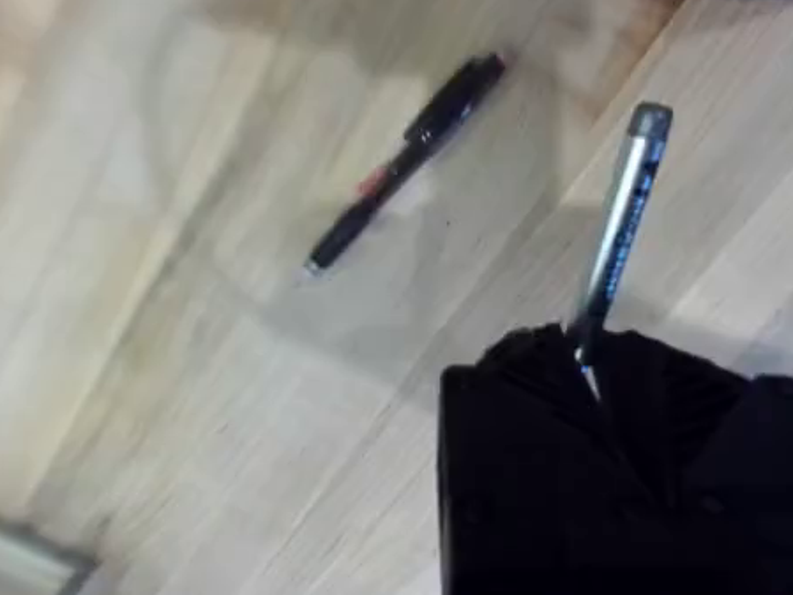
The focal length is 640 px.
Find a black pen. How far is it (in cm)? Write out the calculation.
Position in the image: (454, 103)
Opposite edges: (307, 270), (495, 55)
Size in pixels = sqrt((495 - 307)**2 + (270 - 55)**2) = 286 px
Actual size ~ 13.5 cm
Depth = focal length * actual size / size in pixels = 640 * 13.5 / 286 = 30.2 cm
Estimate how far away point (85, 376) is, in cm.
34.8
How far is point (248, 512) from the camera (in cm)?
37.7
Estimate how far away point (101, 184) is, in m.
0.31
